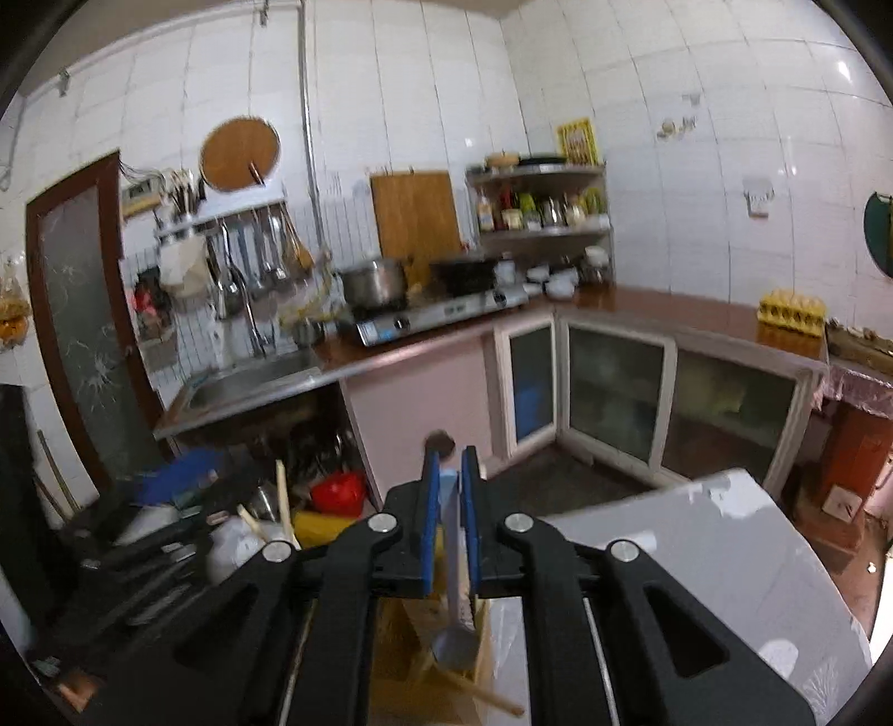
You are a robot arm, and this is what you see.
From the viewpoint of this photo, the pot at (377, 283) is 46.4 inches away.
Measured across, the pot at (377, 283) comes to 9.4 inches.
